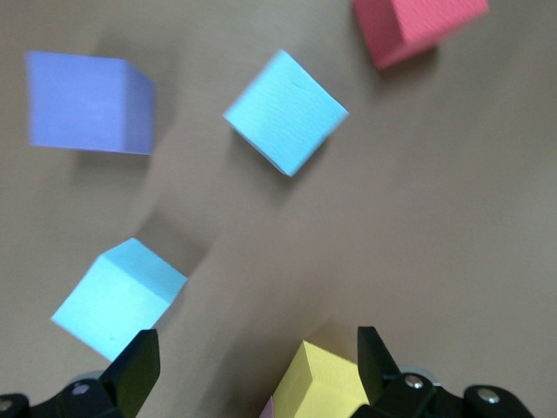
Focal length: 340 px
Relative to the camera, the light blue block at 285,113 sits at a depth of 22.5 centimeters.
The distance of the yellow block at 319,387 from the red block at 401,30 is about 25.9 centimeters.
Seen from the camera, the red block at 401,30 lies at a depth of 22.3 centimeters.
